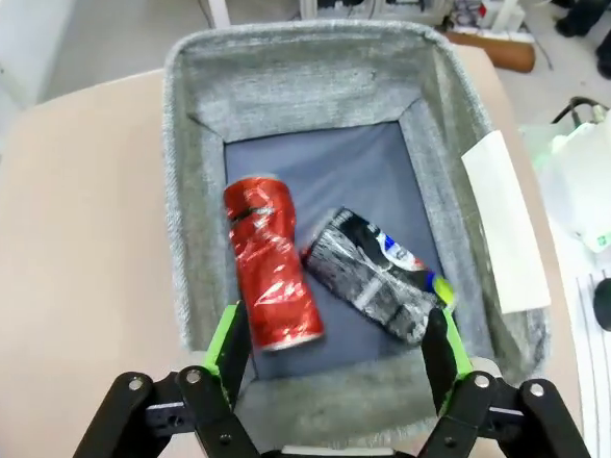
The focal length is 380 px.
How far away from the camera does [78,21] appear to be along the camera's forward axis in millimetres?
1533

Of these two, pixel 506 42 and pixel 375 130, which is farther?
pixel 506 42

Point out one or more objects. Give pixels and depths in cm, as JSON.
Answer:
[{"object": "grey basket", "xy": [291, 84], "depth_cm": 30.5}, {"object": "crushed black can", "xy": [376, 273], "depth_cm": 25.3}, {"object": "dented red can", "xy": [271, 277], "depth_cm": 25.1}]

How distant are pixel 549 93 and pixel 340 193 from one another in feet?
5.104

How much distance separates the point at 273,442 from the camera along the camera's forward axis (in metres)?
0.202

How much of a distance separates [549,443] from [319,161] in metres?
0.286

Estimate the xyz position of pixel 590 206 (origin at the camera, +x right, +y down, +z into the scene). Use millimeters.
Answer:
(361, -29, 382)

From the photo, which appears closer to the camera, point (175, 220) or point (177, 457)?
point (175, 220)

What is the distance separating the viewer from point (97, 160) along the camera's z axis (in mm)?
340

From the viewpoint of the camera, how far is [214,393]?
0.300ft

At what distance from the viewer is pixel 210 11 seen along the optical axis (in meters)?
1.208

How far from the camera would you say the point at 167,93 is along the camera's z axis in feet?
0.733

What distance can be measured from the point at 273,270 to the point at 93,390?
201mm

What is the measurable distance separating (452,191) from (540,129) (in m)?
0.323

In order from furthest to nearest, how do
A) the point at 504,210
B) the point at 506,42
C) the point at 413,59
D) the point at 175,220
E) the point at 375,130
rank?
1. the point at 506,42
2. the point at 375,130
3. the point at 413,59
4. the point at 504,210
5. the point at 175,220

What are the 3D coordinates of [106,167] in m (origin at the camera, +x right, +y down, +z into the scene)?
(-0.198, -0.062, 0.338)

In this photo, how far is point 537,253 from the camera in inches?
8.54

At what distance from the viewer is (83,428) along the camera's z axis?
10.30 inches
